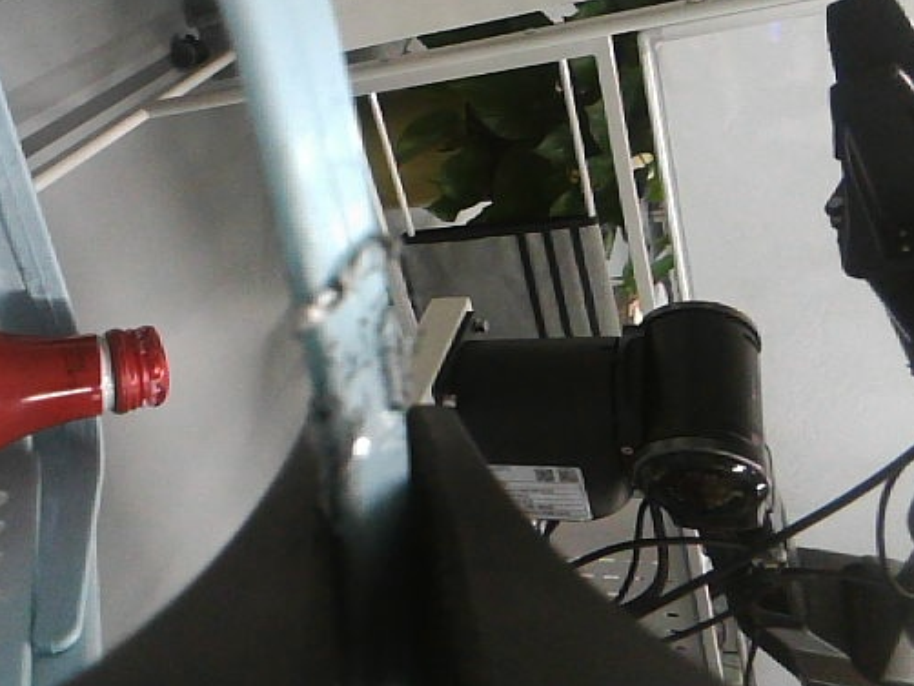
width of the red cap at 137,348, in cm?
1.7 cm
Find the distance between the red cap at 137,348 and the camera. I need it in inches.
11.4 in
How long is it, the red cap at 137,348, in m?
0.025 m
